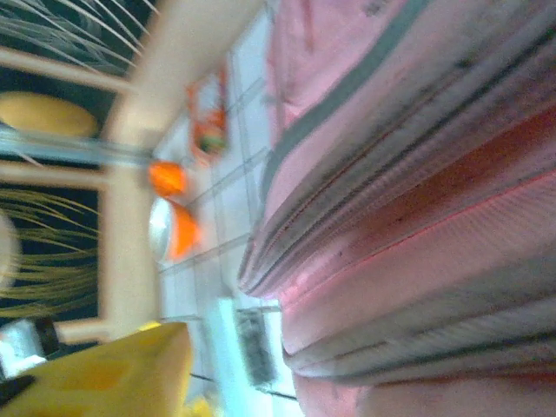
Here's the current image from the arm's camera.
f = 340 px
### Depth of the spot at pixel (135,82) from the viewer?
64.2 centimeters.

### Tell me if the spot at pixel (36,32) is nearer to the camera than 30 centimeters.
No.

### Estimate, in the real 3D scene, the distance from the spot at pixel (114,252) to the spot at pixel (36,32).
47.4 centimeters.

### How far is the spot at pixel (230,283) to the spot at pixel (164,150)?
41.5 centimeters.

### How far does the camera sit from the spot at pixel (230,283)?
50.9 centimeters.

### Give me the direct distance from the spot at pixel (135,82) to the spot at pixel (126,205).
33.5 centimeters.

